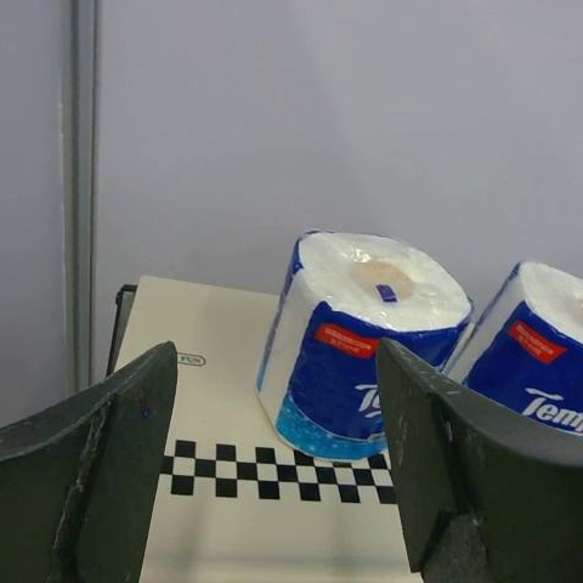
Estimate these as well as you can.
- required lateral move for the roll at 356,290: Right.
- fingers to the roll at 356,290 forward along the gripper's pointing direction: 8.5 centimetres.
